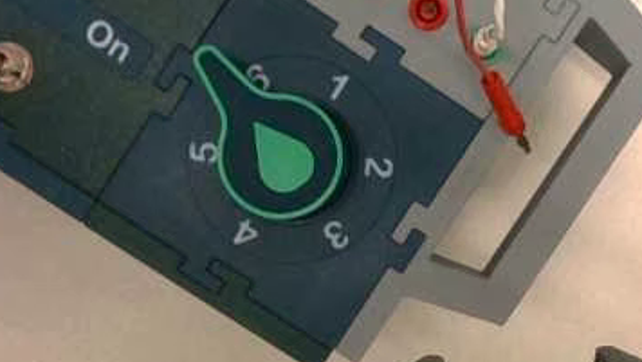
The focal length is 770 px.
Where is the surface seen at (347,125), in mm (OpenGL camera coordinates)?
(10, 19, -277)

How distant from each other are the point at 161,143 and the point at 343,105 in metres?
0.065

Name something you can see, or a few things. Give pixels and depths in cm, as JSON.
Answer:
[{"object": "loose red plug", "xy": [507, 103], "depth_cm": 25.9}]

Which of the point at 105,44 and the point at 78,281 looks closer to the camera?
the point at 105,44

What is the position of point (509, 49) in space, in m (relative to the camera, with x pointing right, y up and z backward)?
(0.067, 0.047, -0.269)

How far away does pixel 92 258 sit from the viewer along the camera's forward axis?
1.240 feet

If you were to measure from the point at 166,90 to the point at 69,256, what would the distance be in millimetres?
129

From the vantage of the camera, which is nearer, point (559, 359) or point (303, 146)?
point (303, 146)

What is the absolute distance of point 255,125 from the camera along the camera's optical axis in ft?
0.857

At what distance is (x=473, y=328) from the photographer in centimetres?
34.8

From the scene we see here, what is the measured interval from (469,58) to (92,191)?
140mm

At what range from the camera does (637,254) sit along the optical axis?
1.111 feet

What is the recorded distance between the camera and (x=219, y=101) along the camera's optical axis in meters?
0.263

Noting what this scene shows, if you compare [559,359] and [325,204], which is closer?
[325,204]

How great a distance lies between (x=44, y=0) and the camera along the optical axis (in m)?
0.294

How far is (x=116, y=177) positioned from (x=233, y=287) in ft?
0.183

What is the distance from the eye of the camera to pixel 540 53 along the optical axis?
10.52 inches

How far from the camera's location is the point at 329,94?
279 millimetres
